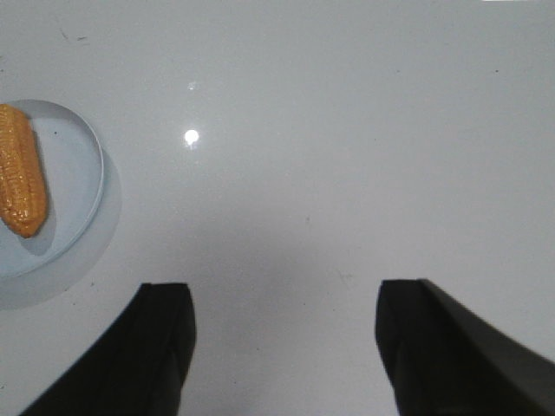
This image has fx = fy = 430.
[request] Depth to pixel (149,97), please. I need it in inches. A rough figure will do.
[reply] Close to 18 in.
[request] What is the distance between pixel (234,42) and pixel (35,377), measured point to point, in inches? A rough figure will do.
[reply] About 15 in apart.
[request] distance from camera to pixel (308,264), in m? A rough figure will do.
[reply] That's 0.38 m.
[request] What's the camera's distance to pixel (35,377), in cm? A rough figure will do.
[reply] Looks like 36 cm.
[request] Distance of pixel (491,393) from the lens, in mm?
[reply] About 74 mm from the camera.
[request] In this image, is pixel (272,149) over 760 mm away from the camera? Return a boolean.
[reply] false
